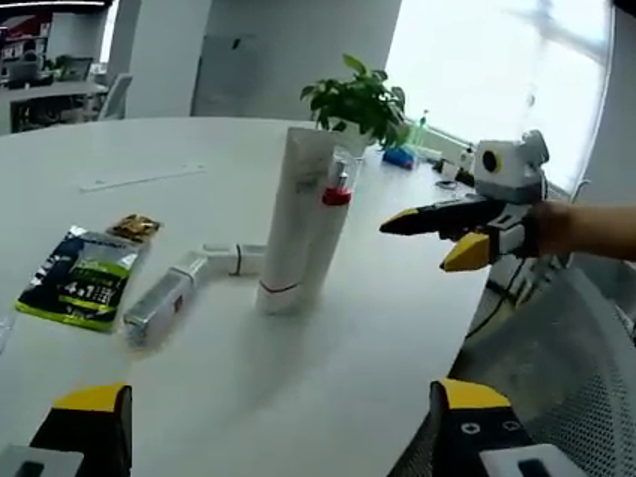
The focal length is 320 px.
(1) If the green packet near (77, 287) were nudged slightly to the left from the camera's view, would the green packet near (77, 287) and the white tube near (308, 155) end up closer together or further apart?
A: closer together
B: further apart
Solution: B
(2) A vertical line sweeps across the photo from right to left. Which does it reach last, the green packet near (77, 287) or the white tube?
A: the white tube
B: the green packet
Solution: B
